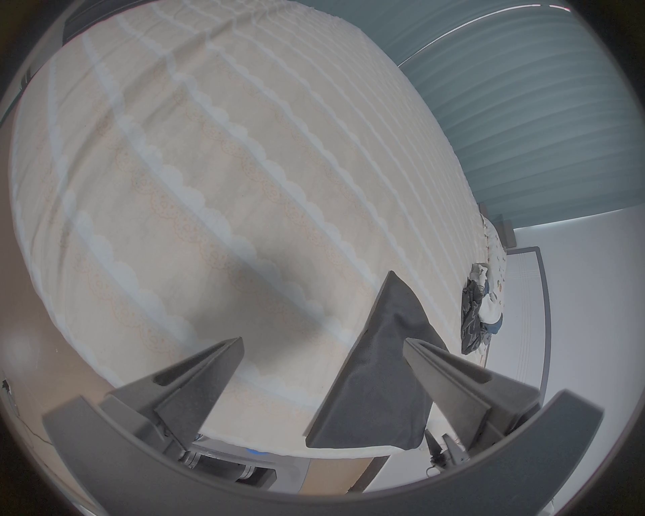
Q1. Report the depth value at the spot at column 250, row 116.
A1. 5.6 inches

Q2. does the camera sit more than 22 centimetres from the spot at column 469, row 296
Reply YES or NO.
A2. YES

